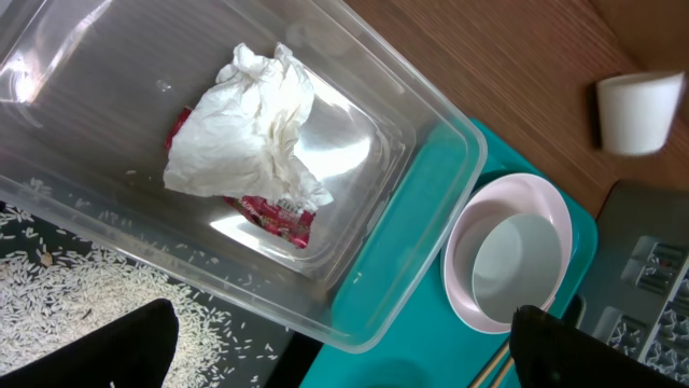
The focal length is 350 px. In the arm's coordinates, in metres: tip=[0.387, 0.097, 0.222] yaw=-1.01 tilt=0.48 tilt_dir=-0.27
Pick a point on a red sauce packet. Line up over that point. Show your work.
Red sauce packet: at (285, 220)
Spot straight below the gripper: (256, 205)
Gap right in the picture ≈ 0.023 m
Gap up in the picture ≈ -0.014 m
Picture right, in the arm's axes = (cos(yaw), sin(yaw)) = (cos(-1.01), sin(-1.01)) = (0.532, -0.847)
Picture up, in the arm's axes = (-sin(yaw), cos(yaw)) = (0.847, 0.532)
Move = gap right × picture right + gap up × picture up = 0.023 × (0.532, -0.847) + (-0.014) × (0.847, 0.532) = (0.000, -0.027) m
New position = tip + move = (0.387, 0.097) + (0.000, -0.027) = (0.387, 0.070) m
Length of the move = √(0.000² + (-0.027)²) = 0.027 m
Lined up before the move (within 0.02 m)? 0.027 ≥ 0.02, so no
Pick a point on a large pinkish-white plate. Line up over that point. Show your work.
Large pinkish-white plate: at (520, 193)
Spot straight below the gripper: (256, 205)
Gap right in the picture ≈ 0.296 m
Gap up in the picture ≈ -0.006 m (measured in the arm's xy plane; from this camera angle, the point appears above the landing spot)
Picture right, in the arm's axes = (cos(yaw), sin(yaw)) = (cos(-1.01), sin(-1.01)) = (0.532, -0.847)
Picture up, in the arm's axes = (-sin(yaw), cos(yaw)) = (0.847, 0.532)
Move = gap right × picture right + gap up × picture up = 0.296 × (0.532, -0.847) + (-0.006) × (0.847, 0.532) = (0.152, -0.254) m
New position = tip + move = (0.387, 0.097) + (0.152, -0.254) = (0.539, -0.157) m
Length of the move = √(0.152² + (-0.254)²) = 0.296 m
Lined up before the move (within 0.02 m)? 0.296 ≥ 0.02, so no
